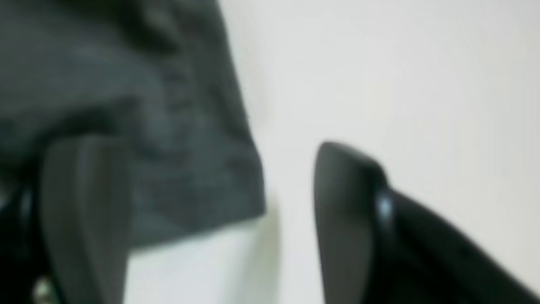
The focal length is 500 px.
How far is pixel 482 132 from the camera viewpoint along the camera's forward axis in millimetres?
163

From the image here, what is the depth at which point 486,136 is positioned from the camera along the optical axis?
0.164 meters

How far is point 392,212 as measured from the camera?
86mm

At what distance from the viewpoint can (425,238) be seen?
0.262 ft

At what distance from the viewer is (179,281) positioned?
0.129m

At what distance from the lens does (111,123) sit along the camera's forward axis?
122mm

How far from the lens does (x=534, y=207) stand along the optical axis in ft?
0.561
